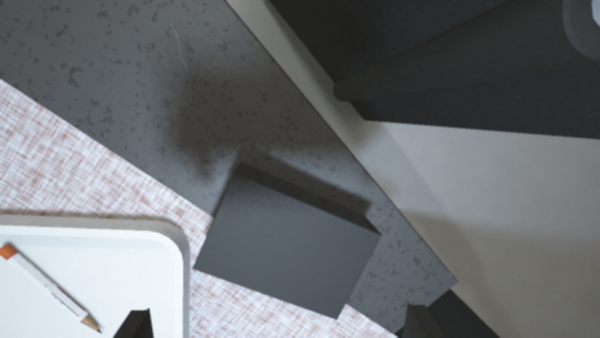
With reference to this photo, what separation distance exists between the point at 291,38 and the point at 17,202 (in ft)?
3.230

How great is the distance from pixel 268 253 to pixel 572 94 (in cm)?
35.4

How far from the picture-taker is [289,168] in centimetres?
25.2

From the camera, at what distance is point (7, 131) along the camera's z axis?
0.739 ft

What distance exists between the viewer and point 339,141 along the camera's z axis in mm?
251

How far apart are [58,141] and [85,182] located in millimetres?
38

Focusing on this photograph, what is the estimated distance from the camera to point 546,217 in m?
1.300

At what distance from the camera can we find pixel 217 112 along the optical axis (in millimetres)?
237

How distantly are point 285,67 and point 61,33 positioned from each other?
2.990 ft

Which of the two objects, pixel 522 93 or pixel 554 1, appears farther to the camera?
pixel 522 93

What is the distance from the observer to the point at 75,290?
0.251 meters

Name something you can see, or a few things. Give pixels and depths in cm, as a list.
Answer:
- tray [95,275]: 25.0 cm
- pencil [47,285]: 24.1 cm
- box [287,242]: 21.4 cm

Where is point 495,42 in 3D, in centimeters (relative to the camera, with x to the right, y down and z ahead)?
(20.5, -13.2, 30.3)

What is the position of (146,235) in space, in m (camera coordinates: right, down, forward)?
(-0.121, 0.052, 0.228)

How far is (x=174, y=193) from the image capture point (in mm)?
246

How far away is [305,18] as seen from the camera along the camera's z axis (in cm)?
84.2

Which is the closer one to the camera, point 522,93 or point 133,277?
point 133,277

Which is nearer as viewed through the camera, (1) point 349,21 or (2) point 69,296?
(2) point 69,296
